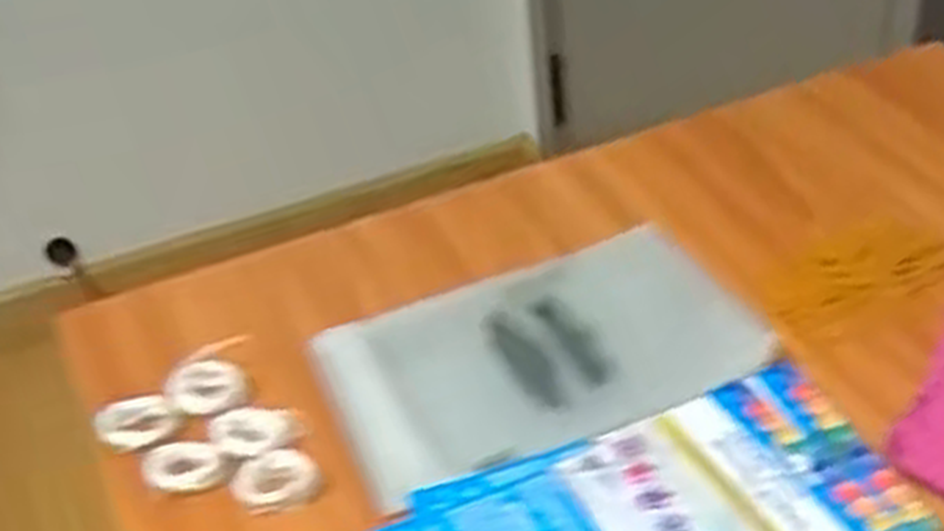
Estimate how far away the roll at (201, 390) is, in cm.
57.9
